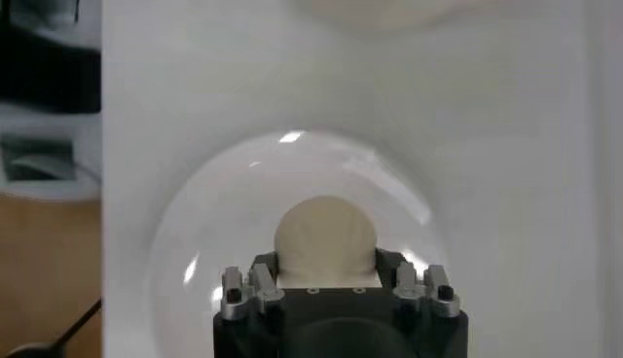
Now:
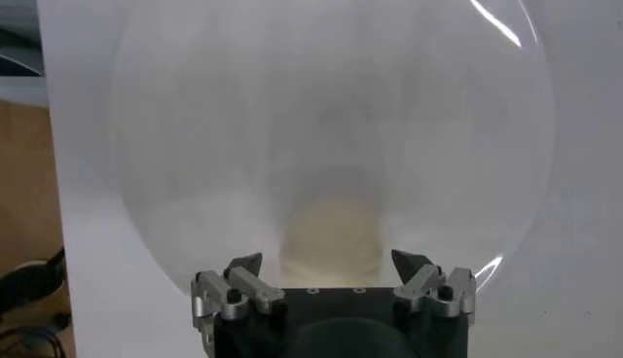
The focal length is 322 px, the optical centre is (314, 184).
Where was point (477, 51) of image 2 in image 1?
[390, 214]
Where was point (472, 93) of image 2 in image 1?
[390, 241]
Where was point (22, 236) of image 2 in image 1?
[23, 318]
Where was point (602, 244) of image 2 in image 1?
[496, 341]
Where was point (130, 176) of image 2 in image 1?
[157, 309]
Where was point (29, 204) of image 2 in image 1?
[34, 287]
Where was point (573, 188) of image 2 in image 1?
[470, 301]
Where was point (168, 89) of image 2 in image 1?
[185, 250]
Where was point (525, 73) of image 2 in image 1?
[422, 228]
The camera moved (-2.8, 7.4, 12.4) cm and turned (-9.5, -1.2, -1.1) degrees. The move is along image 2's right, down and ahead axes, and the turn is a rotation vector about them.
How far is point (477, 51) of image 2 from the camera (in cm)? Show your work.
In image 1: (390, 214)
Lens distortion: small
Corrected for the turn = (390, 214) rotated by (9.5, 1.2, 1.1) degrees = (397, 162)
Parallax in y = 162 − 51 = 111 px
Pixels from centre = 162 − 184 = -22 px
Depth = (focal length × move down − pixels from centre × move ahead) ÷ parallax = (322 × 7.4 − (-22) × 12.4) ÷ 111 = (2382.8 − (-272.8)) ÷ 111 = 2655.6 ÷ 111 = 23.9 cm
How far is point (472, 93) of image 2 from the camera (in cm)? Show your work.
In image 1: (390, 241)
Lens distortion: small
Corrected for the turn = (390, 241) rotated by (9.5, 1.2, 1.1) degrees = (395, 189)
Parallax in y = 189 − 93 = 96 px
Pixels from centre = 189 − 184 = 5 px
Depth = (focal length × move down − pixels from centre × move ahead) ÷ parallax = (322 × 7.4 − 5 × 12.4) ÷ 96 = (2382.8 − 62) ÷ 96 = 2320.8 ÷ 96 = 24.2 cm
